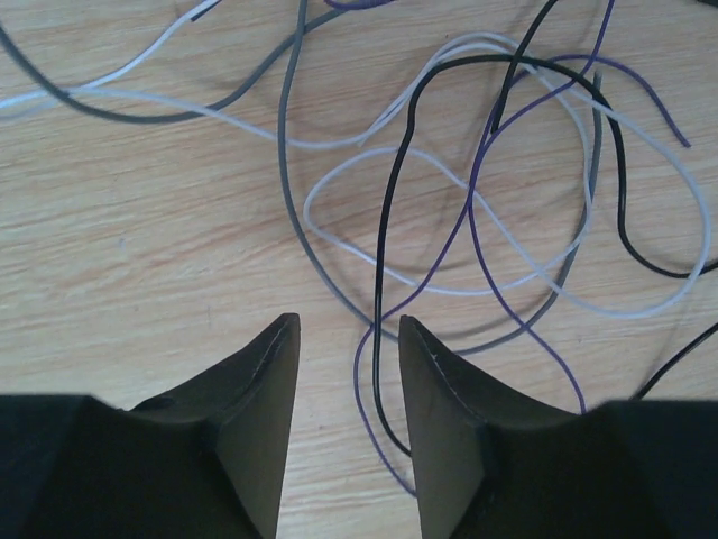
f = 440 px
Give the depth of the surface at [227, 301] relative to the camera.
The range from the camera to the surface at [227, 301] is 7.2 inches.
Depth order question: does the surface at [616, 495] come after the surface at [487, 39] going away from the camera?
no
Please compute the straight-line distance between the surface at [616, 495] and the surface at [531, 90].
The actual distance between the surface at [616, 495] and the surface at [531, 90] is close to 7.1 inches.
